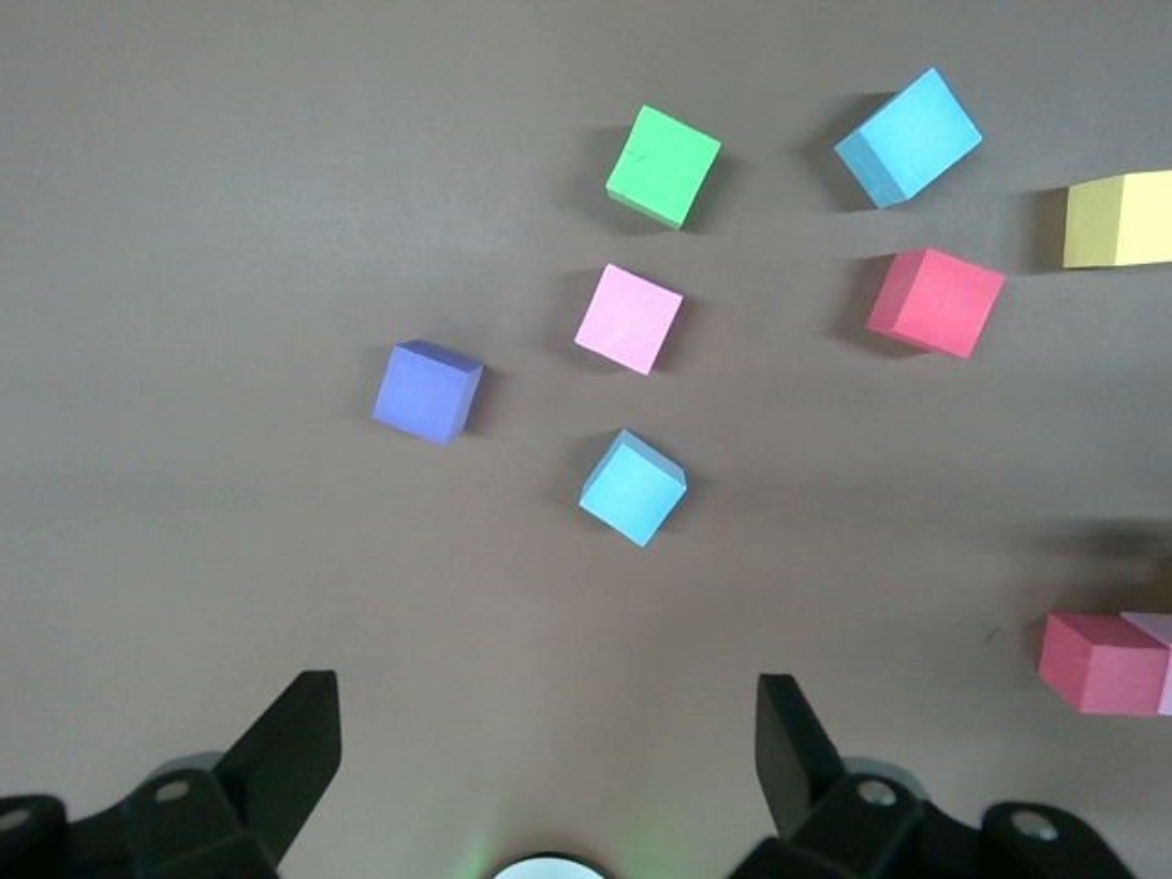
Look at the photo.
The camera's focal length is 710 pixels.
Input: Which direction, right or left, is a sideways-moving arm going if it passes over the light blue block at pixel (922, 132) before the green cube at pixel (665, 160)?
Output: left
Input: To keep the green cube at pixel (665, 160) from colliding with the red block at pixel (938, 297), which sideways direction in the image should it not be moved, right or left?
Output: right
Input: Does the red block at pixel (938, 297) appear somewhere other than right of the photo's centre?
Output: no
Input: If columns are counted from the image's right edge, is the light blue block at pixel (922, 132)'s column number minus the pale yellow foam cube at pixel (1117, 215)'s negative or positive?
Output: positive
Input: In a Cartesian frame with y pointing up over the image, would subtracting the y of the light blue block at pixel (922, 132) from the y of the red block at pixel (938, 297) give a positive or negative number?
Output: negative
